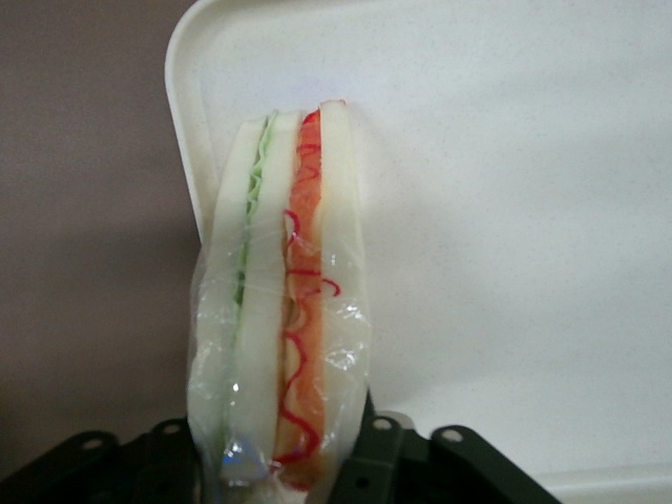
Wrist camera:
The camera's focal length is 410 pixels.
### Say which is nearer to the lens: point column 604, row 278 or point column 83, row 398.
point column 604, row 278

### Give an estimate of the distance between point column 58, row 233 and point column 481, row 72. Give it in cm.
21 centimetres

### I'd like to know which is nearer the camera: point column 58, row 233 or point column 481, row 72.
point column 481, row 72

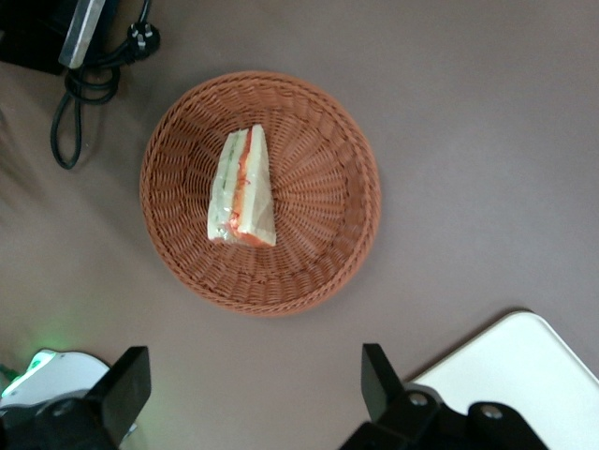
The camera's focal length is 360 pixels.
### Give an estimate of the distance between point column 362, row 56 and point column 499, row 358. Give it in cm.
43 centimetres

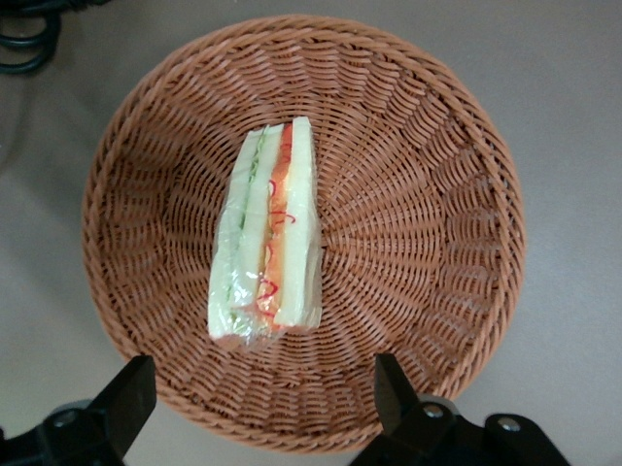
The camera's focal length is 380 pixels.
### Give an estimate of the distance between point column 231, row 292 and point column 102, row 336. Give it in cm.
22 centimetres

